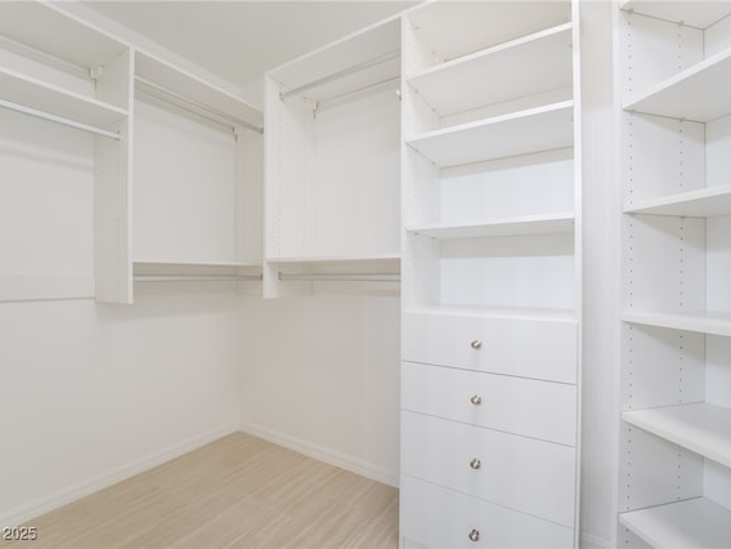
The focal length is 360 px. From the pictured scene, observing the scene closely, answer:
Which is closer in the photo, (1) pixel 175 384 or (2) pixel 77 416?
(2) pixel 77 416

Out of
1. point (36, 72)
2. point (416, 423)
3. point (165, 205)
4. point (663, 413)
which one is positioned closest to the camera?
point (663, 413)

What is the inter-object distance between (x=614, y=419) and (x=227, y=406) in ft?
8.04

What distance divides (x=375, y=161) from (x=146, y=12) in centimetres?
146

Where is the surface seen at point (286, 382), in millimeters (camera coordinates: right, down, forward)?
(-549, 751, 2533)

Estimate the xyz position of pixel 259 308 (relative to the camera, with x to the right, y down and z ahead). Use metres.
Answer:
(-0.78, 0.25, 2.68)

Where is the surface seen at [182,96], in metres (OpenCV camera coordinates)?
(-1.10, -1.07, 2.20)

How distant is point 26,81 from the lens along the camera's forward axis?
1.50m

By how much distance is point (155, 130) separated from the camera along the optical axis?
2251 millimetres

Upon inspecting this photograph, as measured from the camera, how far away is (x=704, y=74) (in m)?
0.97

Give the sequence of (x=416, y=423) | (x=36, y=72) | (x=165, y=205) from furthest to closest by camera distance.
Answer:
1. (x=165, y=205)
2. (x=36, y=72)
3. (x=416, y=423)

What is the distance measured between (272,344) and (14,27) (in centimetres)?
206

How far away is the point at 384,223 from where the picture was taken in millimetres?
2123

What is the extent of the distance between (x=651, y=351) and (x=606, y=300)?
358 millimetres

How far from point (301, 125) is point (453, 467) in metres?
2.04

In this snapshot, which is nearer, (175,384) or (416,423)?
(416,423)

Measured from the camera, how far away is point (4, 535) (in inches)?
65.7

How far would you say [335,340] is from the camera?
231cm

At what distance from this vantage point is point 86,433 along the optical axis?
1979 mm

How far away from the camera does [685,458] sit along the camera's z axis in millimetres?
1202

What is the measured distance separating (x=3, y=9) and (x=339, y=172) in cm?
159

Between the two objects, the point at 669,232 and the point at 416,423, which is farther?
the point at 416,423

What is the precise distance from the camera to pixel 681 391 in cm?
121
